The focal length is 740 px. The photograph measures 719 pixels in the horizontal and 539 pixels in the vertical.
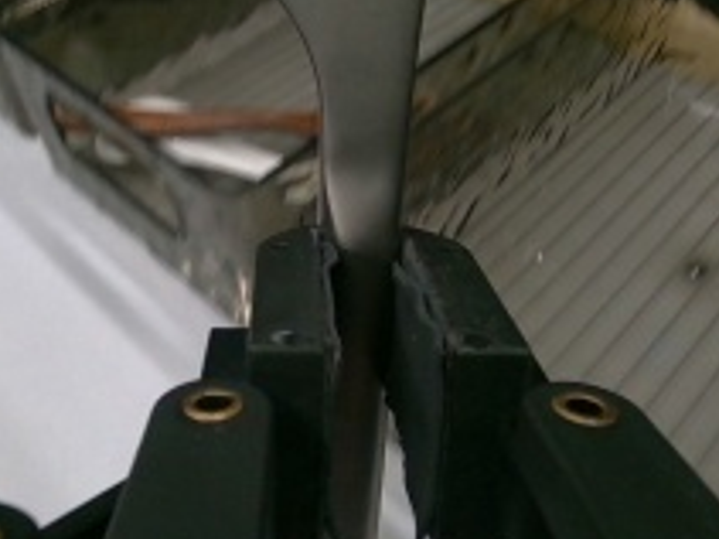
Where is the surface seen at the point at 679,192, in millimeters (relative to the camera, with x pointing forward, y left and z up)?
(312, -128, 32)

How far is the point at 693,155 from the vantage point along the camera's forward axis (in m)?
0.326

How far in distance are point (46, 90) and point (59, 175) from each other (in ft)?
0.210

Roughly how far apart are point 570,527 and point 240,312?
0.682ft

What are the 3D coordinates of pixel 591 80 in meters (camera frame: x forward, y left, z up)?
(0.323, -0.098, 0.081)

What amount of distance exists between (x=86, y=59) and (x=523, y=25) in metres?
0.198

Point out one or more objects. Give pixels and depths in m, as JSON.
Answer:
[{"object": "knife", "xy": [352, 28], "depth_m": 0.081}]

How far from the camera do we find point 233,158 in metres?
0.319

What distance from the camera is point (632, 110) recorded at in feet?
1.132

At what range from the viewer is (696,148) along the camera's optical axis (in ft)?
1.081

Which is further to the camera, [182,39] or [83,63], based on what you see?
[182,39]

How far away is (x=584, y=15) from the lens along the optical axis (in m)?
0.289

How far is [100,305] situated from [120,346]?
2.2 centimetres

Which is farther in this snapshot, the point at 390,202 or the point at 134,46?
the point at 134,46

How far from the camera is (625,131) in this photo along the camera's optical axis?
0.336 metres

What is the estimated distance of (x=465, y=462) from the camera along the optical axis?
7.5 cm

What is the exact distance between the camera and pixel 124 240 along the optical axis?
0.978ft

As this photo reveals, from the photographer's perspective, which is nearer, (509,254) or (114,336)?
(114,336)
